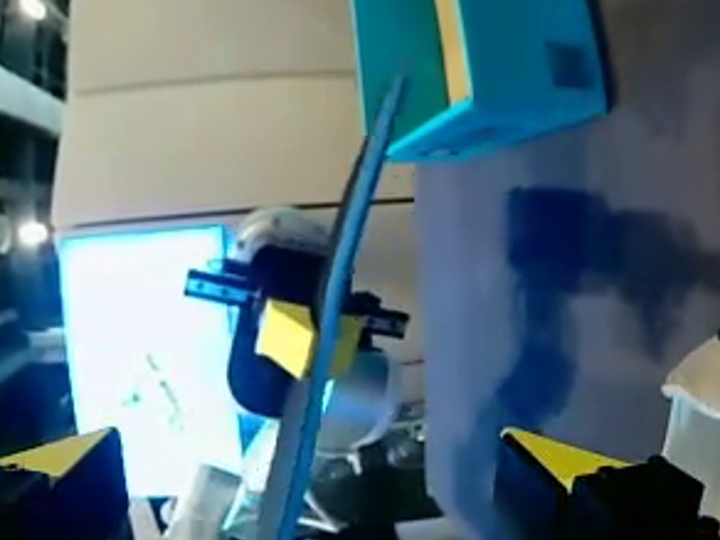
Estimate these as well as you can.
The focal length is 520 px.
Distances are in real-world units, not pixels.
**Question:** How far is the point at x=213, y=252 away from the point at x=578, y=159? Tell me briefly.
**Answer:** That's roughly 160 cm.

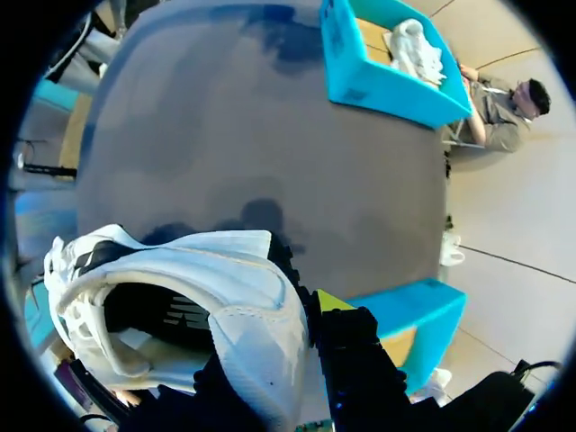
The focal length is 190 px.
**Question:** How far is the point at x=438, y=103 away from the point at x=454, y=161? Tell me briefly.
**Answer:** That's roughly 138 cm.

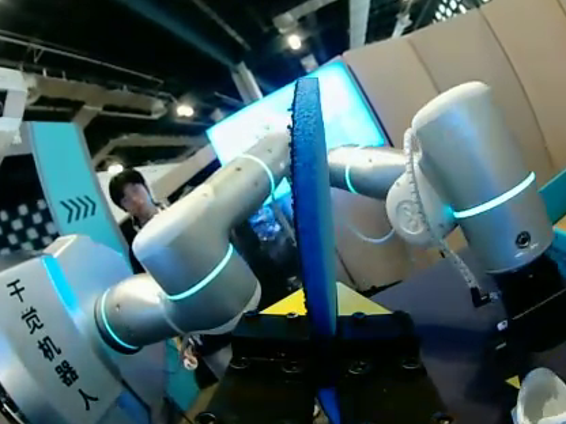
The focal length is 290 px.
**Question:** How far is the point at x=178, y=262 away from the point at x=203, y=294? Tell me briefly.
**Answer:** That's roughly 5 cm.

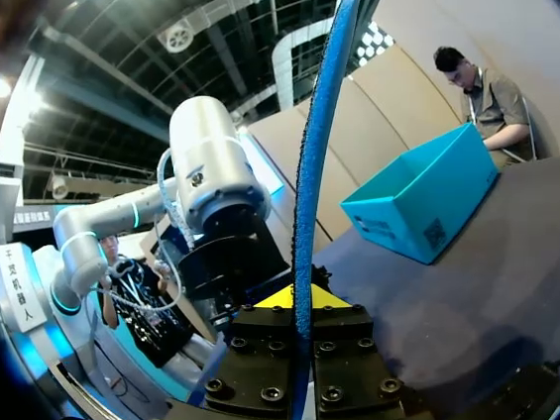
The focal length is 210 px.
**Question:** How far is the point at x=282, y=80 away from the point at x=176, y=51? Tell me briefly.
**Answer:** That's roughly 314 cm.

